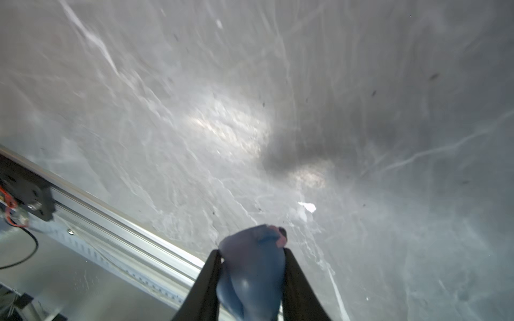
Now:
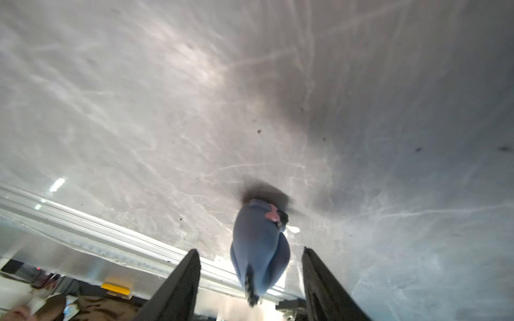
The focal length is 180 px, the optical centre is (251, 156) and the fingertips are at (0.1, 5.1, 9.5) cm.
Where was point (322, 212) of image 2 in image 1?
[328, 177]
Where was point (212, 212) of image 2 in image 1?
[238, 198]
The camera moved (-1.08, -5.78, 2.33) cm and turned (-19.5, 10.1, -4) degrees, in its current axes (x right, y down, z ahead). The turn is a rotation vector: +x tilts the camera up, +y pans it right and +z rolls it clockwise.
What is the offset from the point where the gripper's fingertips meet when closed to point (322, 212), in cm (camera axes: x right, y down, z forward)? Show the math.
Same point in image 1: (328, 177)
Lens distortion: small
With the camera's turn undone = (328, 177) rotated by (19.5, -10.1, 4) degrees = (294, 119)
Shift in y = 119 - 212 = -93 px
Pixels from centre = 119 - 156 = -37 px
Depth = (focal length * move down - pixels from centre * move ahead) / shift = (180 * (-5.78) - (-37) * 2.33) / (-93) = (-1040.4 - (-86.21)) / (-93) = -954.19 / (-93) = 10.3 cm
Right of the camera: about 4.1 cm
Down from the camera: about 3.0 cm
Offset = (right, down, depth) - fingertips = (4.1, 3.0, 10.3) - (0.1, 5.1, 9.5) = (4.0, -2.1, 0.8) cm
If I closed now, would that point be between the fingertips? no
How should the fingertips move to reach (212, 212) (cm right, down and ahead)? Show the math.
Same point in image 1: (238, 198)
Lens distortion: small
With the camera's turn undone = (238, 198) rotated by (19.5, -10.1, 4) degrees = (205, 134)
Shift in y = 134 - 212 = -78 px
Pixels from centre = 134 - 156 = -22 px
Depth = (focal length * move down - pixels from centre * move ahead) / shift = (180 * (-5.78) - (-22) * 2.33) / (-78) = (-1040.4 - (-51.26)) / (-78) = -989.14 / (-78) = 12.7 cm
Right of the camera: about -2.8 cm
Down from the camera: about 3.7 cm
Offset = (right, down, depth) - fingertips = (-2.8, 3.7, 12.7) - (0.1, 5.1, 9.5) = (-2.9, -1.4, 3.2) cm
If I closed now, would that point be between the fingertips? no
